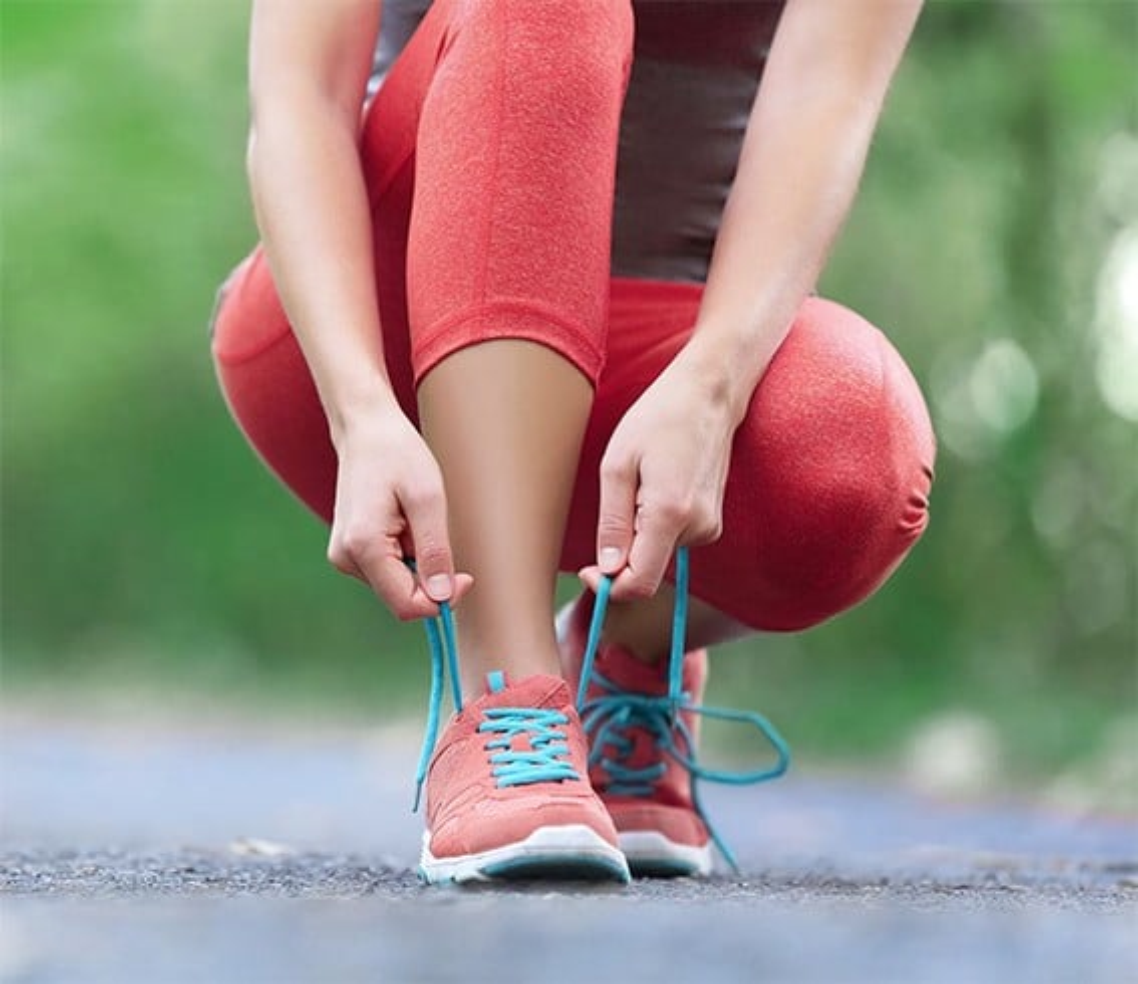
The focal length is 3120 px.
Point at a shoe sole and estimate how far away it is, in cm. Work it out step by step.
Position in the image: (532, 860)
Edge pixels: (420, 866), (621, 854)
Size in the image = sqrt((621 - 420)**2 + (866 - 854)**2) = 201 px
Actual size ~ 8.6 cm
Depth = focal length * actual size / size in the image = 3120 * 8.6 / 201 = 133.5 cm
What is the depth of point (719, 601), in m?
1.65
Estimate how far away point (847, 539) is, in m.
1.56
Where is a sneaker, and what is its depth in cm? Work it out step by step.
Position in the image: (641, 750)
Edge pixels: (587, 597), (681, 874)
Size in the image = sqrt((681 - 587)**2 + (874 - 597)**2) = 293 px
Actual size ~ 16.0 cm
Depth = focal length * actual size / size in the image = 3120 * 16.0 / 293 = 170.4 cm
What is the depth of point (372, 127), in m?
1.58
